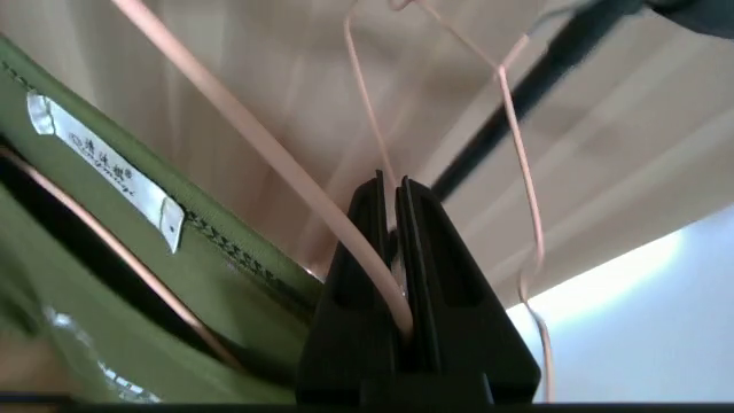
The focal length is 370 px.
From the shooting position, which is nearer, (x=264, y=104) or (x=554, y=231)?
(x=264, y=104)

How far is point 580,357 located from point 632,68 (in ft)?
2.404

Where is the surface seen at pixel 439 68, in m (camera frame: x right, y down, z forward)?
(0.104, -0.196, 0.526)

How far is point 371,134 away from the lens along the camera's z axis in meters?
0.653

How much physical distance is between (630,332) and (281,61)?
934 mm

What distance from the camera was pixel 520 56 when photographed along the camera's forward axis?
502mm

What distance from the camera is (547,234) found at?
36.04 inches

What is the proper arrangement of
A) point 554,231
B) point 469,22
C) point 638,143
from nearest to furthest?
point 469,22 < point 638,143 < point 554,231

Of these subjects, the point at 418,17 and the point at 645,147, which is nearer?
the point at 418,17

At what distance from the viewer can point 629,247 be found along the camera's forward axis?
2.743ft

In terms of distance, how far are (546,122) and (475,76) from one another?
170 millimetres

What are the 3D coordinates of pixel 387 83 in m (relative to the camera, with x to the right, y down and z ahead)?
(0.031, -0.185, 0.557)

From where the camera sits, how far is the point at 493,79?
533 millimetres

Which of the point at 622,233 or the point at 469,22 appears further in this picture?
the point at 622,233

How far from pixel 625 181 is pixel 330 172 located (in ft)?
1.929

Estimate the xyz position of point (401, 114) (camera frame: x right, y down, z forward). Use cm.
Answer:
(5.8, -15.0, 60.4)

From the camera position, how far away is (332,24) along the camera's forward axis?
1.596 feet

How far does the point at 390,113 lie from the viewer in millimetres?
605

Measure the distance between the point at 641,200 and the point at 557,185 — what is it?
0.573 ft

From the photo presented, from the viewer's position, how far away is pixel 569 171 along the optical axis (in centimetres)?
72.8

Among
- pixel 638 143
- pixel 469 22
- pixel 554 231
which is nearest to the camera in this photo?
pixel 469 22

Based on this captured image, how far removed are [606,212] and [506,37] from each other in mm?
533

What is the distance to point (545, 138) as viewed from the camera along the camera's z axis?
25.35 inches
